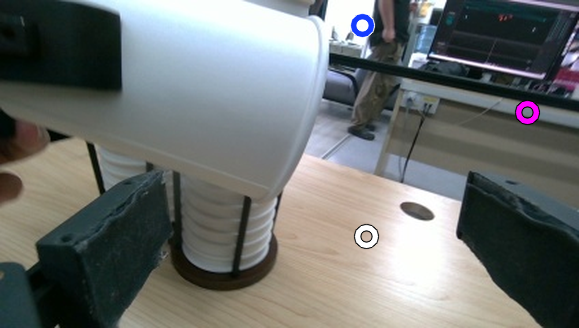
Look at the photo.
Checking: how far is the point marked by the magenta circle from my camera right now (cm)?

approximately 131.1 centimeters

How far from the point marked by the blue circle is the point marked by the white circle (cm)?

approximately 482.6 centimeters

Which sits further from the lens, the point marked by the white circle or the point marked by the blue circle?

the point marked by the blue circle

